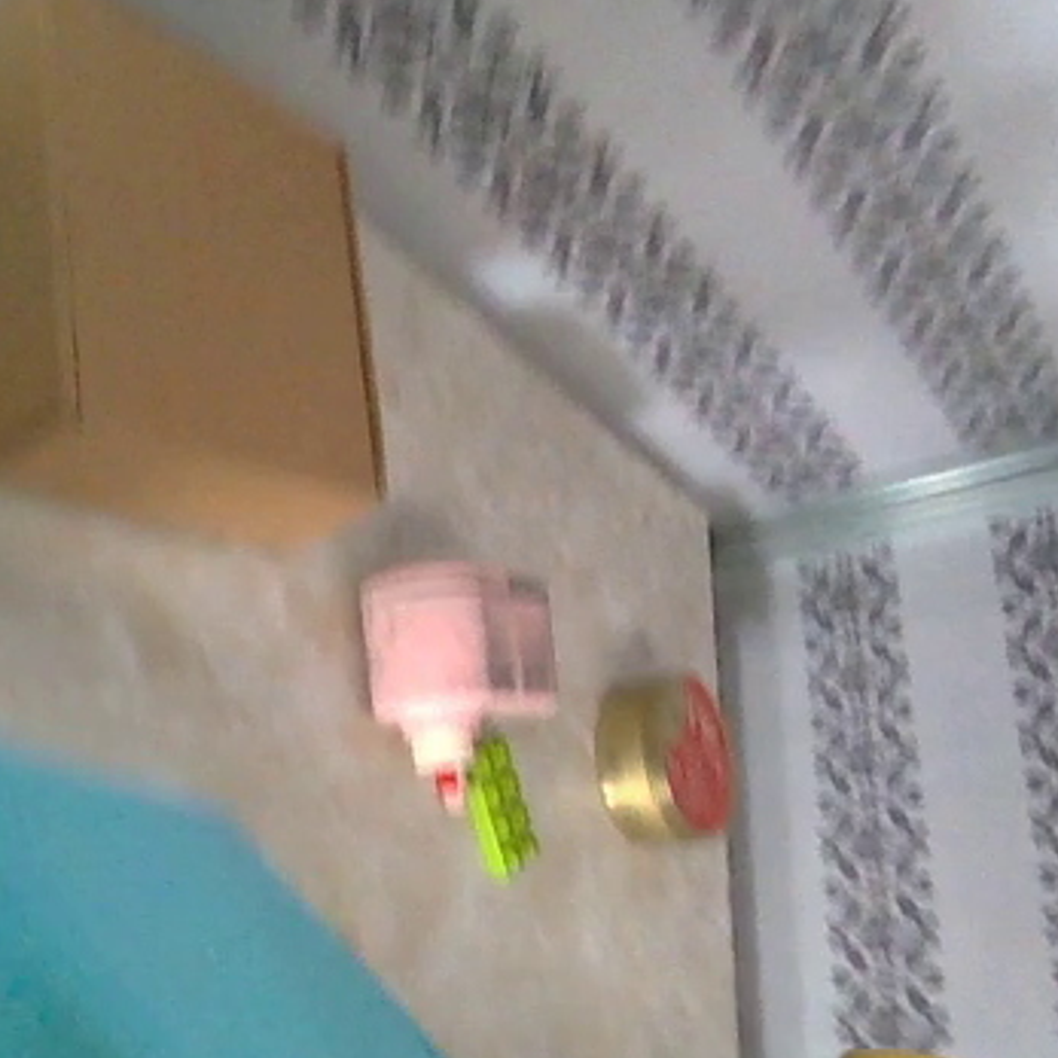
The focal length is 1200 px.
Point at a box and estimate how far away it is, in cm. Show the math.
Pixel: (157, 239)
Opposite edges: (151, 28), (177, 525)
Size in pixels = sqrt((177 - 151)**2 + (525 - 28)**2) = 498 px
Physical size ~ 16.7 cm
Distance from the camera = focal length * physical size / size in pixels = 1200 * 16.7 / 498 = 40.2 cm
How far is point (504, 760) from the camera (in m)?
0.568
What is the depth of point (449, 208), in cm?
61.0
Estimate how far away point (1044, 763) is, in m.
0.755
